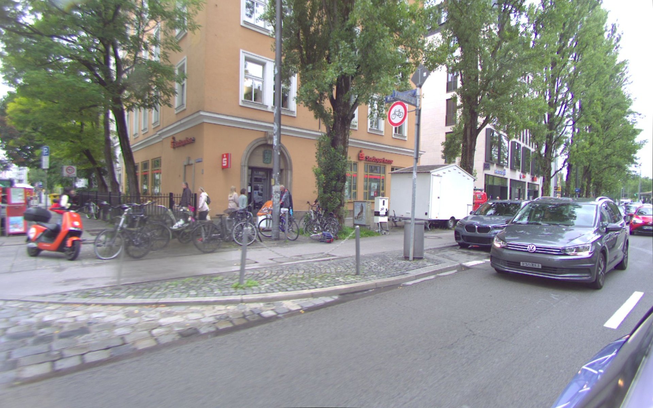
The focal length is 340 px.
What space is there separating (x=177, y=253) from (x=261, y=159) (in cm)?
1231

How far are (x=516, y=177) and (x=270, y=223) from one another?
39758 millimetres

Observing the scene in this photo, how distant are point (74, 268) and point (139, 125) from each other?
74.5 ft

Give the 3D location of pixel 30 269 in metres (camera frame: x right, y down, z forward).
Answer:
(-5.40, 1.23, 6.24)

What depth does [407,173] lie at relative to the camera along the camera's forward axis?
16313 mm

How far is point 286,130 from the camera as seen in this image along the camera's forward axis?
59.5 ft

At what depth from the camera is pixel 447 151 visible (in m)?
21.3

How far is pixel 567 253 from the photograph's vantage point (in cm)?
578

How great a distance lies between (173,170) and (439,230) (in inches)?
564

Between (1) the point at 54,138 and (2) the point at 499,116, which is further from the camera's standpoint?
(1) the point at 54,138

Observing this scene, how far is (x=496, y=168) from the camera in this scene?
35.3 m

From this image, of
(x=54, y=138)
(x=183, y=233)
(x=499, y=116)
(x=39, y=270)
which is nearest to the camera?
(x=183, y=233)

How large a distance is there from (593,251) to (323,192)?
8024 millimetres

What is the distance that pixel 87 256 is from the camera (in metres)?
7.52

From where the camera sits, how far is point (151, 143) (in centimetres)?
2285

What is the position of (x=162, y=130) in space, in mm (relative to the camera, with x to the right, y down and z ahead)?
(-9194, -3876, 19492)

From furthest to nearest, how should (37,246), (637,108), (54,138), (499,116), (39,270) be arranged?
1. (637,108)
2. (54,138)
3. (499,116)
4. (37,246)
5. (39,270)

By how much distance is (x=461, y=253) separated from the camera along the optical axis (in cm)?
958

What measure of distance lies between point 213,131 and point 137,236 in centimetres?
1129

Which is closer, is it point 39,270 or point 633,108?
point 39,270

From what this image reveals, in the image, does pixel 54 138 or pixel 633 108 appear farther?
pixel 633 108

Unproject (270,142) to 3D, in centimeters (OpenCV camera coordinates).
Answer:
(-265, -283, 1731)

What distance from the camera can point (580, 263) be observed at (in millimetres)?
5731
